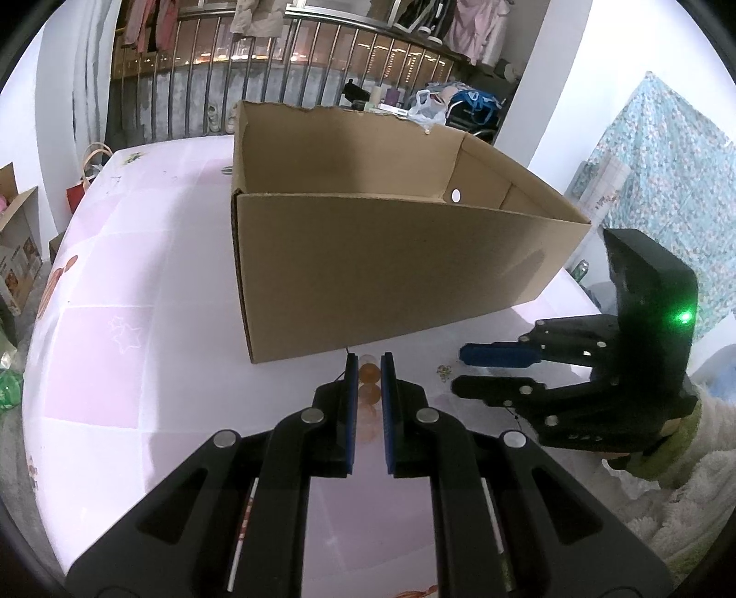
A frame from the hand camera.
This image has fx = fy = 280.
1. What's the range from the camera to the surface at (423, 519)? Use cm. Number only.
12.0
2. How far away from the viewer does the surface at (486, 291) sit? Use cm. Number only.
20.4
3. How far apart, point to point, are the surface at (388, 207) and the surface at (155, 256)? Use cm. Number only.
21.9
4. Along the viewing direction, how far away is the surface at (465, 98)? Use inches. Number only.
52.2
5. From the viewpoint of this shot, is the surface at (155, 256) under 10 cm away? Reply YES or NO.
NO
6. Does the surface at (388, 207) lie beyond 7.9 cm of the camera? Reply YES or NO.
YES
